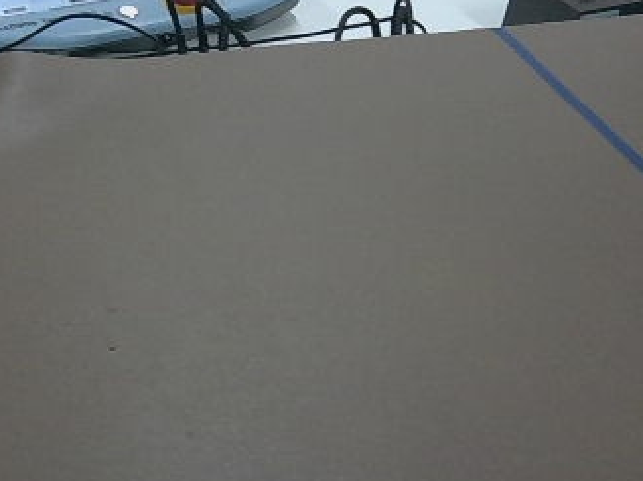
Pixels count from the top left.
> In this photo, does the surface at (419,68) lie less than 90 centimeters from the point the shot was taken from?
Yes.
> How far away does the surface at (304,99) sit from the point where this was shot in cm?
The camera is 56 centimeters from the surface at (304,99).
> Tell me whether the surface at (192,225) is closer to the camera than the surface at (34,389).
No.
> What is the distance between the surface at (192,225) and the surface at (632,361), measured point to point in cm?
Best guess: 21 centimeters.
